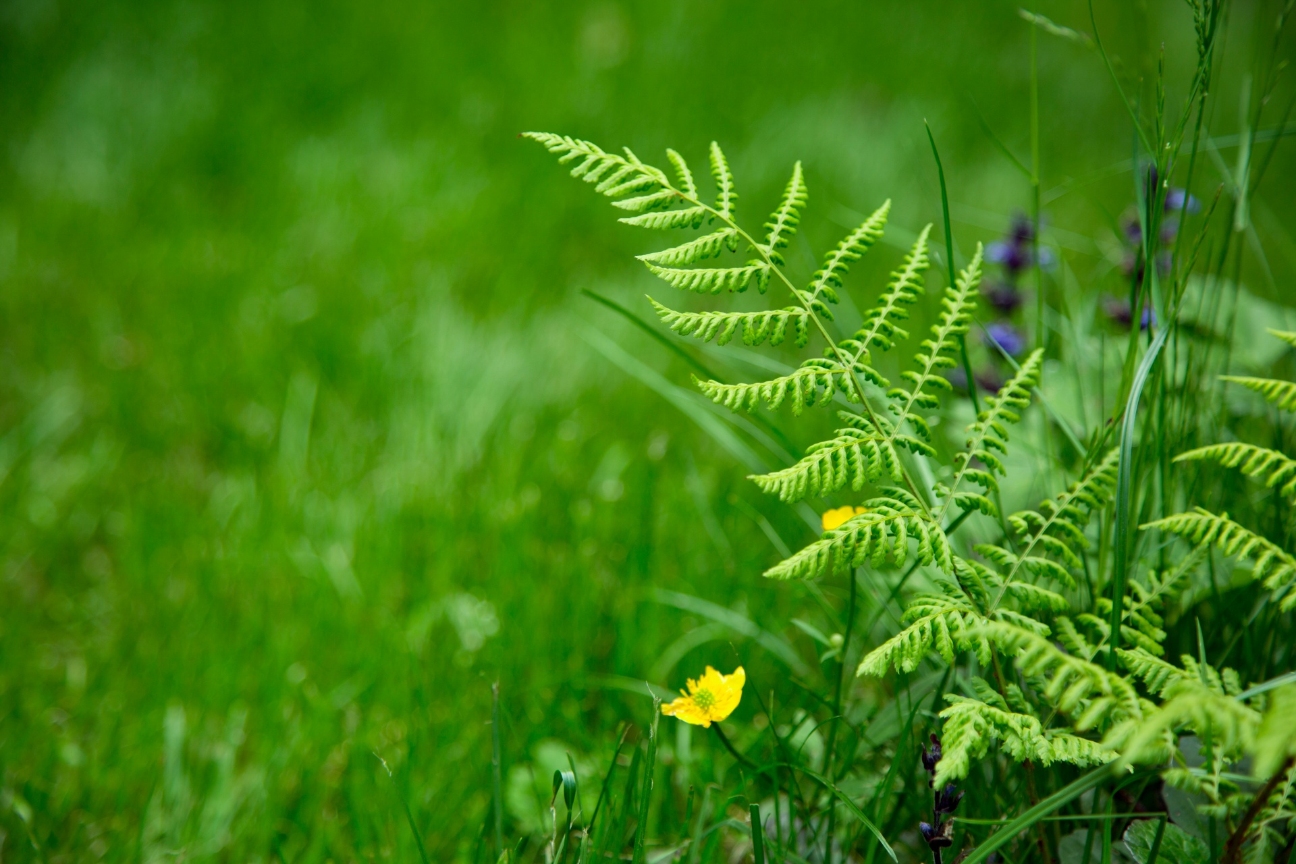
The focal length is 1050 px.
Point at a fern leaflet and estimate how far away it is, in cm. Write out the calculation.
Position in the image: (871, 541)
Endpoints: (765, 572), (939, 525)
Size in the image = √((939 − 765)² + (572 − 525)²) = 180 px
Actual size ≈ 4.6 cm
Distance from the camera = focal length × actual size ÷ size in the image = 1050 × 4.6 ÷ 180 = 26.8 cm
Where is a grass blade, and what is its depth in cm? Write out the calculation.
Position in the image: (1125, 490)
Endpoints: (1107, 666), (1166, 324)
Size in the image = √((1166 − 1107)² + (666 − 324)²) = 347 px
Actual size ≈ 9.3 cm
Distance from the camera = focal length × actual size ÷ size in the image = 1050 × 9.3 ÷ 347 = 28.1 cm
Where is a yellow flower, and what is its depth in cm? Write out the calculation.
Position in the image: (708, 698)
Endpoints: (666, 715), (745, 679)
Size in the image = √((745 − 666)² + (715 − 679)²) = 87 px
Actual size ≈ 2.5 cm
Distance from the camera = focal length × actual size ÷ size in the image = 1050 × 2.5 ÷ 87 = 30.2 cm
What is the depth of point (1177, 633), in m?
0.36
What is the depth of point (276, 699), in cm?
43.0
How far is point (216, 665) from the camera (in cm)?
44.4
